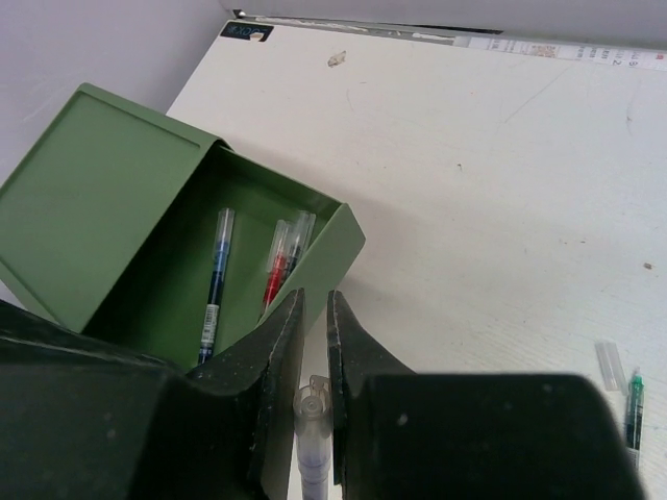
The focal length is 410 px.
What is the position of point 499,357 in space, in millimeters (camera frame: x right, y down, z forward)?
(156, 96, 383)

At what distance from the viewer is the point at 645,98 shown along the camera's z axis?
1.388ft

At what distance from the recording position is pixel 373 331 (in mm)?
434

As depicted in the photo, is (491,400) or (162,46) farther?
(162,46)

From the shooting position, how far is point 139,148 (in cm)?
33.0

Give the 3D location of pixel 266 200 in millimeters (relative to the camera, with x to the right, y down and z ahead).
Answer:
(-57, -47, 346)

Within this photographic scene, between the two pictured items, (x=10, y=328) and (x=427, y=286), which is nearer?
(x=10, y=328)

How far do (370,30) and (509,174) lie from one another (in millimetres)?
327

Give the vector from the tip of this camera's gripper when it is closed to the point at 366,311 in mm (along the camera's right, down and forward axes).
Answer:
(42, 44, 294)

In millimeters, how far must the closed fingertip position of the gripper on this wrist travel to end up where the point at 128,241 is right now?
209

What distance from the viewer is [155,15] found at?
662 mm

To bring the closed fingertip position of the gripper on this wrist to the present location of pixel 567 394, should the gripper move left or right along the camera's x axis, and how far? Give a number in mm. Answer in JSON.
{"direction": "right", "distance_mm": 26}

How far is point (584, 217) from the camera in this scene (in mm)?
401

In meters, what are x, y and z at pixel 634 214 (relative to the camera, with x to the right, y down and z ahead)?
(0.288, -0.040, 0.387)

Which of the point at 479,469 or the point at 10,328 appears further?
the point at 10,328

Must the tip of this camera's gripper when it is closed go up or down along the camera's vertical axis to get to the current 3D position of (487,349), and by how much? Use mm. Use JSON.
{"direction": "down", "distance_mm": 73}

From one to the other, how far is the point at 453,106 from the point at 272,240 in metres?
0.31

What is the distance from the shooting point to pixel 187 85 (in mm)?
702

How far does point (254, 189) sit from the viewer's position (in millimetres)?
352

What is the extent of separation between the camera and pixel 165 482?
0.125 ft

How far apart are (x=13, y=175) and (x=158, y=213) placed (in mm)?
190

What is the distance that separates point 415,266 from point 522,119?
21.1 cm

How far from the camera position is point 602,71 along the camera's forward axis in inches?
17.73

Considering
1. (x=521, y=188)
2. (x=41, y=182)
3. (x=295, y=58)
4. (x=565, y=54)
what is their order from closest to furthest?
(x=41, y=182), (x=521, y=188), (x=565, y=54), (x=295, y=58)

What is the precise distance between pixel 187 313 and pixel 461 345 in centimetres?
25.7

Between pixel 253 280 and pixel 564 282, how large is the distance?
0.29 m

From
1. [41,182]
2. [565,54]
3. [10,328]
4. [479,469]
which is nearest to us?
[479,469]
